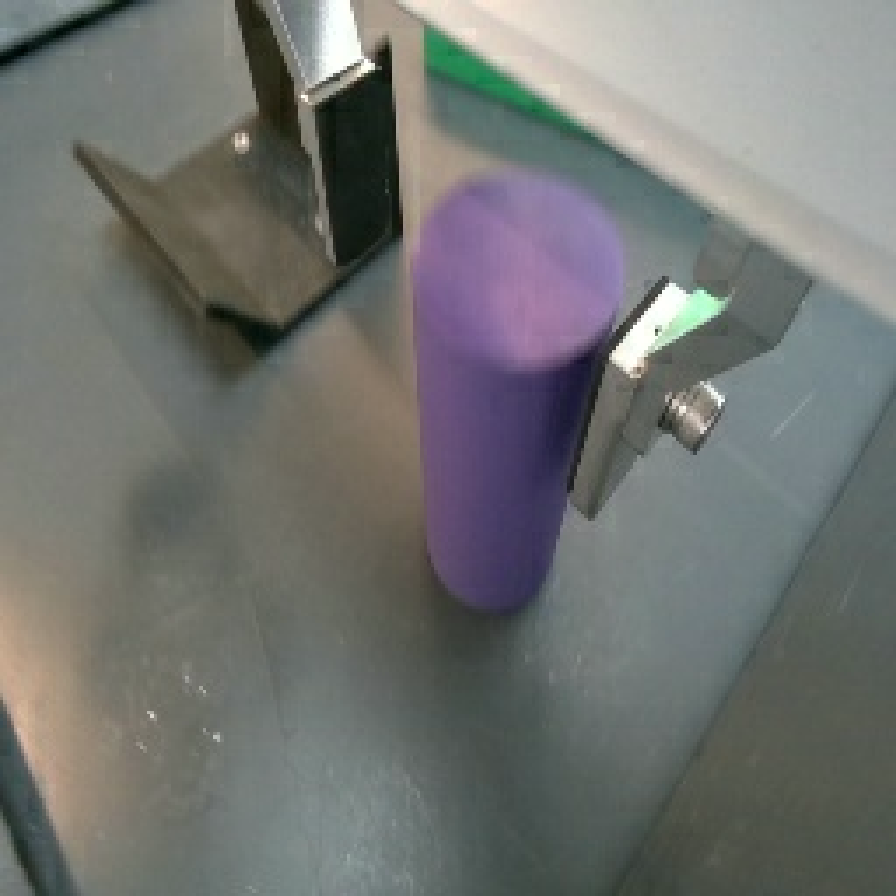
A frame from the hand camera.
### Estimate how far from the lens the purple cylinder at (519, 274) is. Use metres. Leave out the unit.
0.123

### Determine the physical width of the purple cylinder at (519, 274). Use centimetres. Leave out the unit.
4.1

